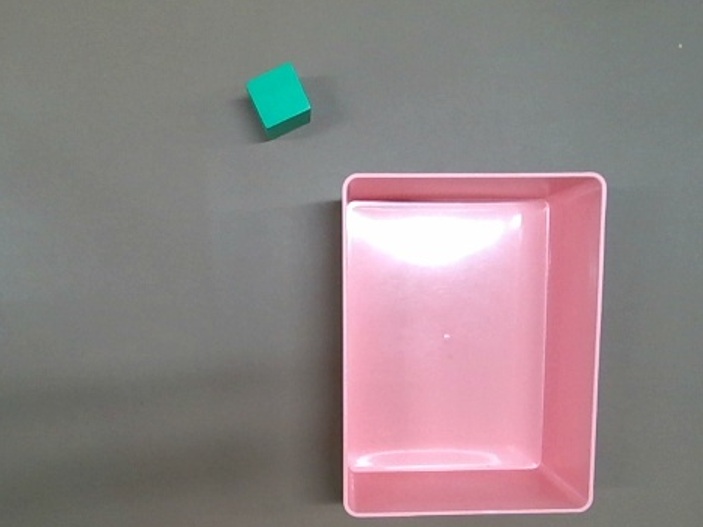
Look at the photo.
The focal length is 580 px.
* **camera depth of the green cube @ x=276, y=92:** 564 mm
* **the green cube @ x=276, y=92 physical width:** 50 mm
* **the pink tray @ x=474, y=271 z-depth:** 633 mm
